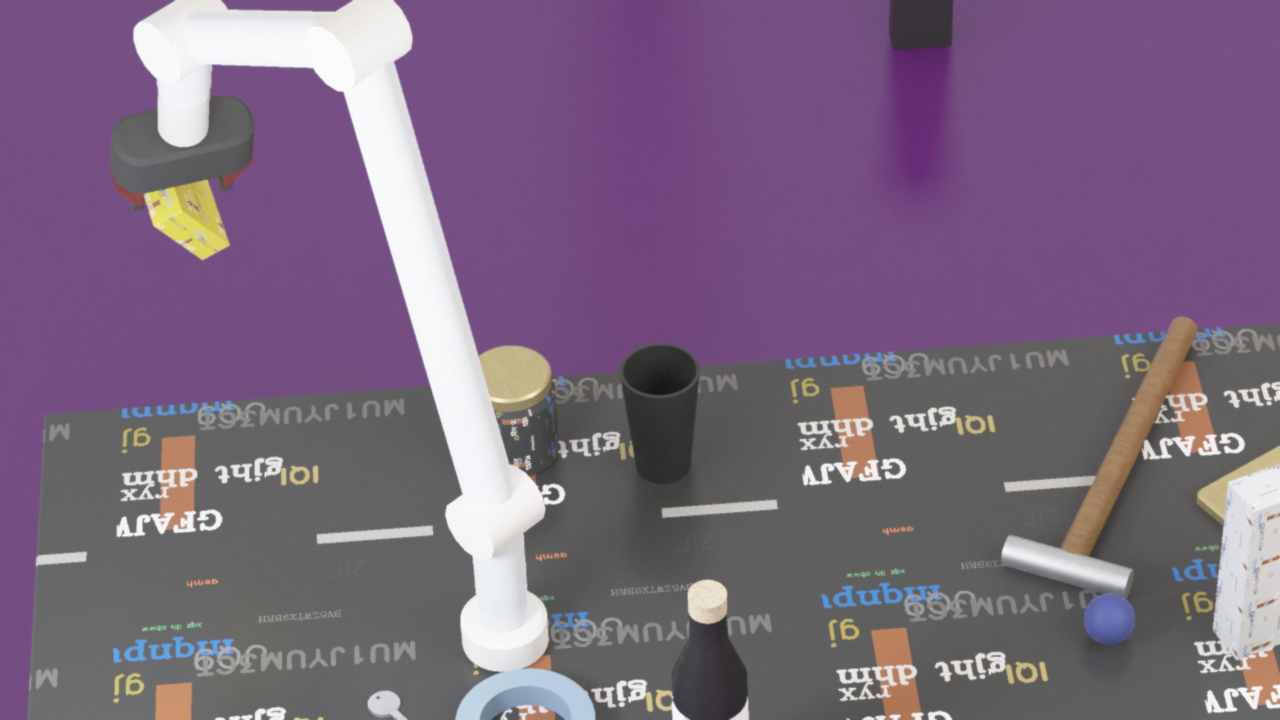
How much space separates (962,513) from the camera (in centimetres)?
331.6

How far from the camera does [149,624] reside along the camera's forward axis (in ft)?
10.653

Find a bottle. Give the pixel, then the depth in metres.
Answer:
[709,662], 2.960 metres

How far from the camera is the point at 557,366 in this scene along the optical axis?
4.584 m

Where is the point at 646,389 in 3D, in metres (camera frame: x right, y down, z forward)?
(0.006, 0.026, 3.344)

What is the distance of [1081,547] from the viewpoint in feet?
10.657

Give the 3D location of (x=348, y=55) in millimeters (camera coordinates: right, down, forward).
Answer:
(-218, -228, 2845)

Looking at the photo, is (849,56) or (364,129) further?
(849,56)

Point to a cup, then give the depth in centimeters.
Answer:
[661,409], 328.1 centimeters

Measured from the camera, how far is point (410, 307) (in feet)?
9.826

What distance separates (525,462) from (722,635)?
446 millimetres

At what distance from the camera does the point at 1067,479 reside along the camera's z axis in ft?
10.969

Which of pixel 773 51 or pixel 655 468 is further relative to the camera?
pixel 773 51

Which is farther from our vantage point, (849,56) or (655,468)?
(849,56)

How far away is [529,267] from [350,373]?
0.283 m

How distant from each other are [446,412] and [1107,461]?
0.633 metres

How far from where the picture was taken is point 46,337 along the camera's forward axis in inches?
183.09

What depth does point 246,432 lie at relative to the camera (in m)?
3.419

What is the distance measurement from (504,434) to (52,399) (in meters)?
1.379
